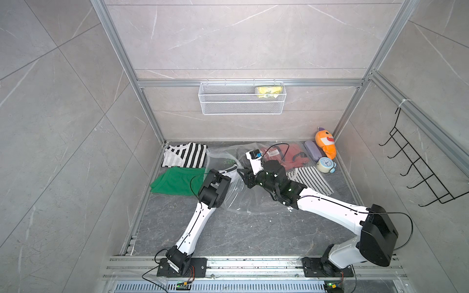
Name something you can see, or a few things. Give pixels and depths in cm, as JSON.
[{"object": "black white striped tank top", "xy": [191, 154], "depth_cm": 114.3}]
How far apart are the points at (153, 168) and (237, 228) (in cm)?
67.7
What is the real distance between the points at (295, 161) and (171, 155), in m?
0.774
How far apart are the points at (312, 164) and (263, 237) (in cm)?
53.5
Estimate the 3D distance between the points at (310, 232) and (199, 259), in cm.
52.2
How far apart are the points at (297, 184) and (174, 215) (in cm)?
63.9
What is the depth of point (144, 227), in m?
0.865
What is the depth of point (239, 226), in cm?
86.2
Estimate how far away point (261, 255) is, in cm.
78.1
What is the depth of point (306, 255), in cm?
78.4
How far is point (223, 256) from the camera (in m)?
0.781
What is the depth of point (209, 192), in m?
0.676
